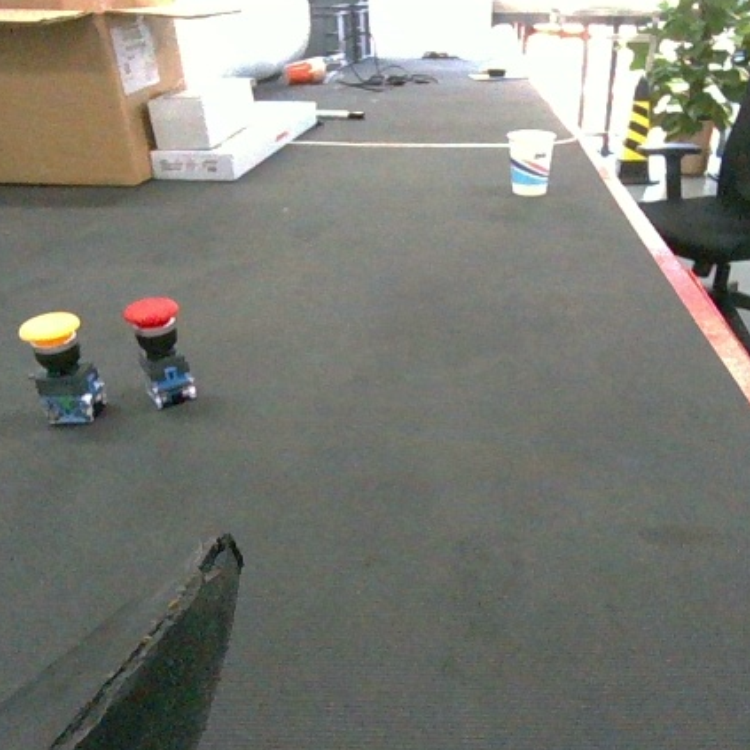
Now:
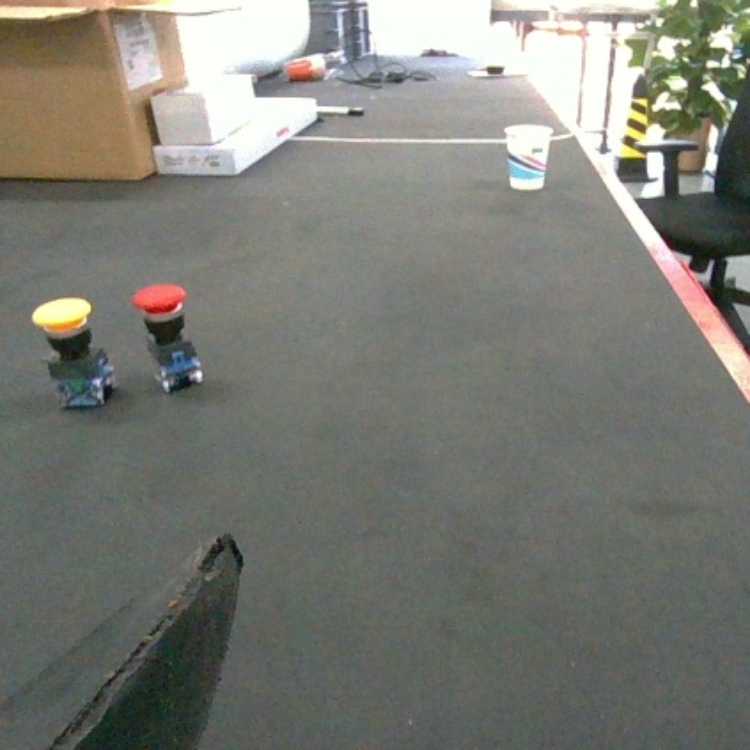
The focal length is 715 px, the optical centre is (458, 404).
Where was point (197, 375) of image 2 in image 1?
[191, 390]
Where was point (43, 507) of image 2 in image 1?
[28, 533]
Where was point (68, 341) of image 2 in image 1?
[55, 357]
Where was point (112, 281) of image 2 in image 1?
[105, 291]
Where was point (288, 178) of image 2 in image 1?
[286, 183]
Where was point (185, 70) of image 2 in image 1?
[183, 73]
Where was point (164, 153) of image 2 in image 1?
[161, 158]
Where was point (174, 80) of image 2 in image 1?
[172, 84]
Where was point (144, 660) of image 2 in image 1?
on the gripper
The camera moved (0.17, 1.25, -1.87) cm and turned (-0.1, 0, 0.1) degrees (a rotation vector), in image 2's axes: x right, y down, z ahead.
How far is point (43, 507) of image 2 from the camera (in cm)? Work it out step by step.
In image 1: (28, 533)
Lens distortion: small
With the camera's turn undone = (28, 533) rotated by (0.1, 0, -0.1) degrees = (28, 532)
Disparity in y = 532 - 507 = 25 px
Pixels from centre = 532 - 404 = 128 px
Depth = (focal length * move down - pixels from centre * move ahead) / disparity = (715 * 1.25 - 128 * (-1.87)) / 25 = (893.75 - (-239.36)) / 25 = 1133.11 / 25 = 45.3 cm
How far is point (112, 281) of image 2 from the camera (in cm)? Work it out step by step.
In image 1: (105, 291)
Lens distortion: small
With the camera's turn undone = (105, 291) rotated by (0.1, 0, -0.1) degrees = (105, 290)
Disparity in y = 290 - 281 = 9 px, too small to triangulate
Estimated depth: about 79.3 cm
